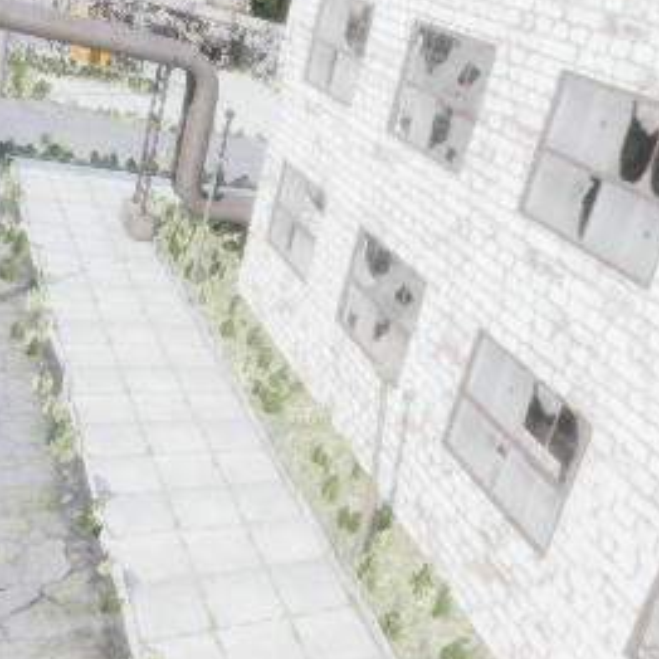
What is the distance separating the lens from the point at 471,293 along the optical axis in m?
12.3

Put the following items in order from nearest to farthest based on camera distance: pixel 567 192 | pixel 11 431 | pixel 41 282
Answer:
pixel 11 431 < pixel 41 282 < pixel 567 192

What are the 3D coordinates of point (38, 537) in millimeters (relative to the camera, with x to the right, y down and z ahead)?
(-3810, 2777, 12077)

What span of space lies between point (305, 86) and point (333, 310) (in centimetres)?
550

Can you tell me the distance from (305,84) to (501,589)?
12063mm

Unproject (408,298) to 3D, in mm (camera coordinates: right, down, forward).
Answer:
(2393, -952, 23075)

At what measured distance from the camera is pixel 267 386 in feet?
54.9

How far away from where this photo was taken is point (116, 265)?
70.4 ft

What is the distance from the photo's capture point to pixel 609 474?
954 cm

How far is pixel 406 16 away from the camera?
47.5 ft

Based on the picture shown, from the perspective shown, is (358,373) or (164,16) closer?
(358,373)

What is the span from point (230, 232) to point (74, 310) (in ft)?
25.9

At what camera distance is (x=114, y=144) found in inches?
1269

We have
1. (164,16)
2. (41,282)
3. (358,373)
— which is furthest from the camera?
(164,16)

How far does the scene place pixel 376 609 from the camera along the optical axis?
11.9 metres

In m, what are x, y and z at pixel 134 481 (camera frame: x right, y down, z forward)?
(-2.90, 2.33, 13.53)

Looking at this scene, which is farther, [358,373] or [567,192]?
[567,192]

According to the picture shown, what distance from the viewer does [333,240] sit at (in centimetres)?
1680

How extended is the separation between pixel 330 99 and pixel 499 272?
24.0 ft

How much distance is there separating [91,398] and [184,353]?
275 cm

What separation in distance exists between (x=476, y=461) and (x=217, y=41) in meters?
54.9

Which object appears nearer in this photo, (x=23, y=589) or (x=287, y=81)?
(x=23, y=589)

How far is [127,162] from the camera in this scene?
29692mm
